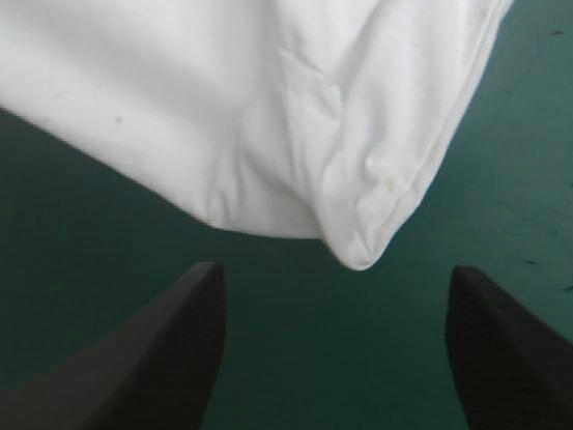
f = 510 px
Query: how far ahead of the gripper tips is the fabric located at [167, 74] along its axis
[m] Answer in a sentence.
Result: The along-axis distance from the fingertips to the fabric located at [167, 74] works out to 0.093m.
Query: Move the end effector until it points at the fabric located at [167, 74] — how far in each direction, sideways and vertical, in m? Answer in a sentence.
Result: The alignment correction needed for the fabric located at [167, 74] in the gripper's frame is 0.064m left and 0.037m up.
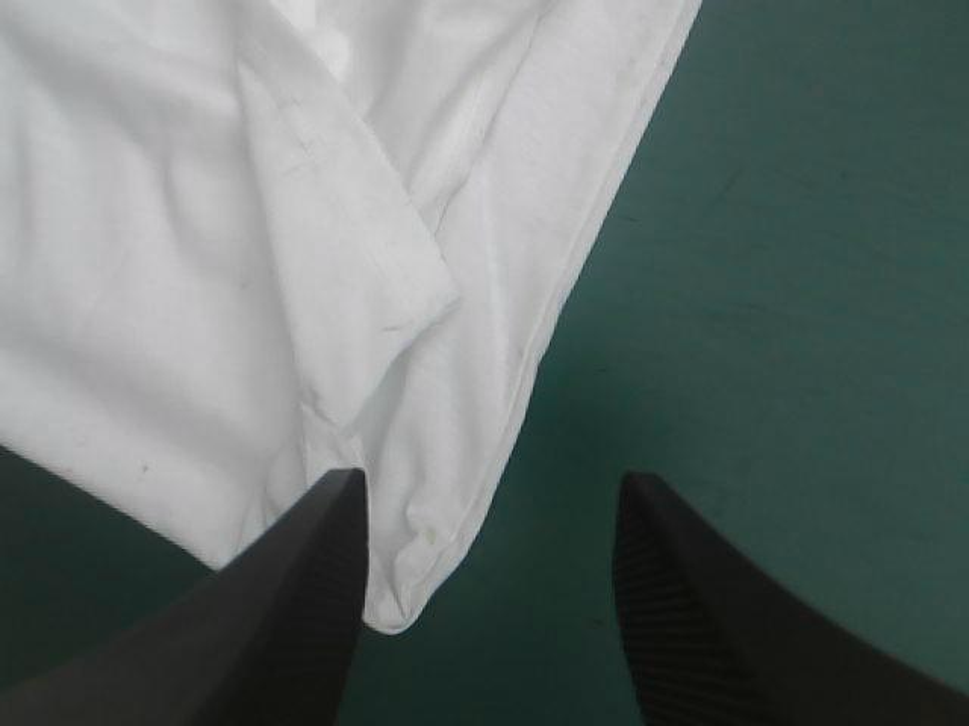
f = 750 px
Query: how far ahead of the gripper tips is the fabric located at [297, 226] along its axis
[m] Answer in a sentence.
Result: The along-axis distance from the fingertips to the fabric located at [297, 226] works out to 0.162m.
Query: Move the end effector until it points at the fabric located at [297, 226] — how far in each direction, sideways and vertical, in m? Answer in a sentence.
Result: The alignment correction needed for the fabric located at [297, 226] in the gripper's frame is 0.069m left and 0.012m up.
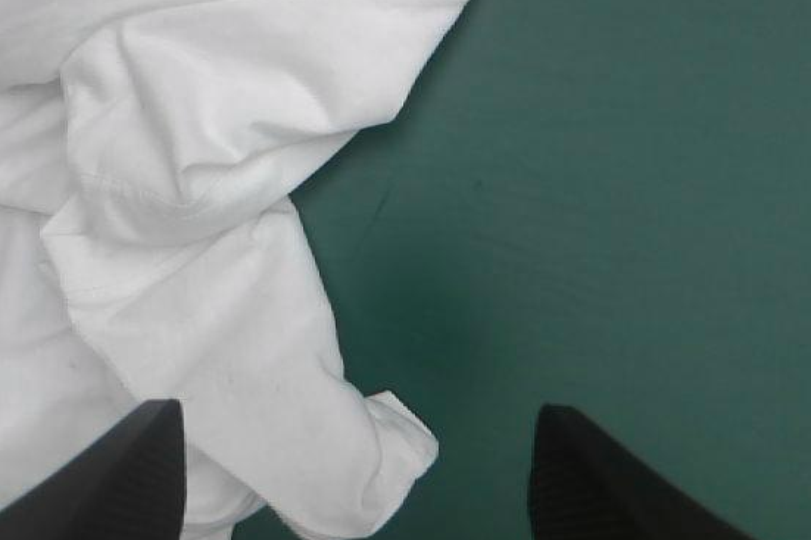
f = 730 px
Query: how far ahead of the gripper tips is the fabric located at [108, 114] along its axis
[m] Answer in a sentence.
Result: The along-axis distance from the fingertips to the fabric located at [108, 114] works out to 0.154m.
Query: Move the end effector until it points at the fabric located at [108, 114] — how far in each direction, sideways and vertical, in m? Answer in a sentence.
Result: The alignment correction needed for the fabric located at [108, 114] in the gripper's frame is 0.086m left and 0.032m up.
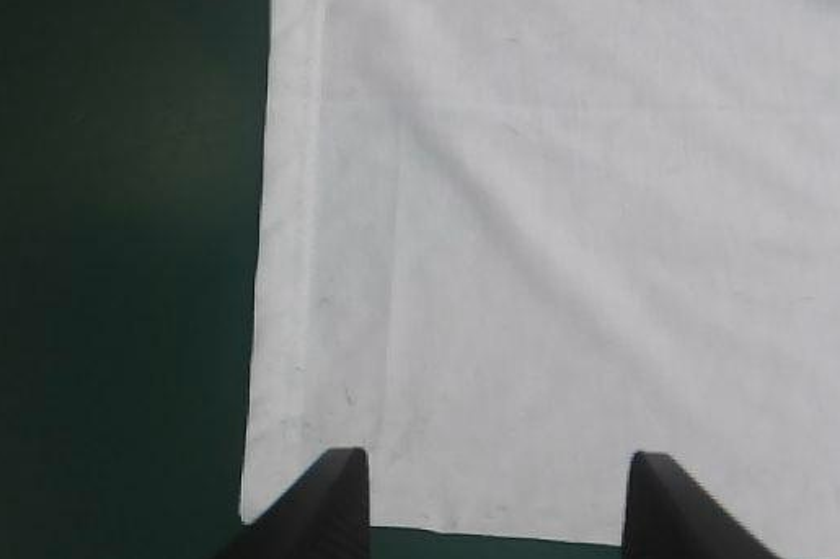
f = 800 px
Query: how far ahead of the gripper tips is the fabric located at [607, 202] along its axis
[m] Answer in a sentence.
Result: The along-axis distance from the fingertips to the fabric located at [607, 202] works out to 0.189m.
